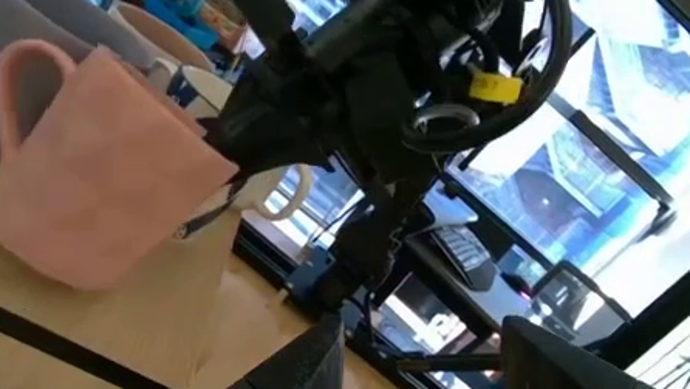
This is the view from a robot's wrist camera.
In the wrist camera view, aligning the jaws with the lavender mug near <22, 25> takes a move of 20.1 cm left and 7.6 cm up.
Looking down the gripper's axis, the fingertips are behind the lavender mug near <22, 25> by 19.5 cm.
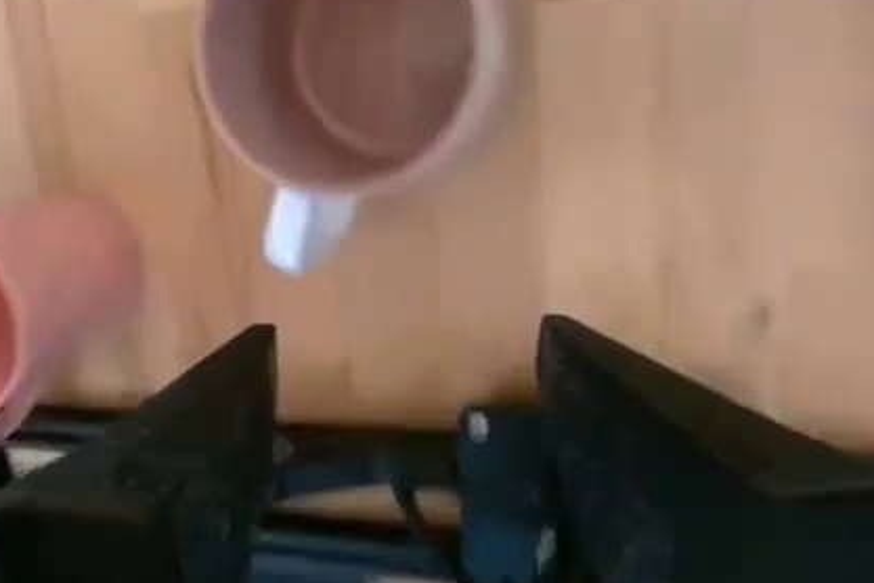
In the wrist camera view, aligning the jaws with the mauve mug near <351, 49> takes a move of 0.5 cm left and 3.4 cm up.
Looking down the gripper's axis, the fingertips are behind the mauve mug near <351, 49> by 20.0 cm.
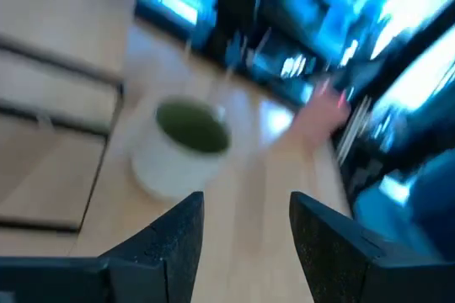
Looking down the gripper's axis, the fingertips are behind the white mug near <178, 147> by 16.5 cm.
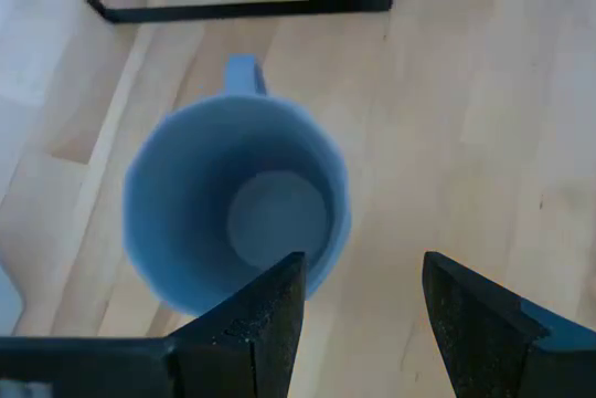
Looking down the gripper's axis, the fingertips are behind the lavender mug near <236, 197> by 12.1 cm.
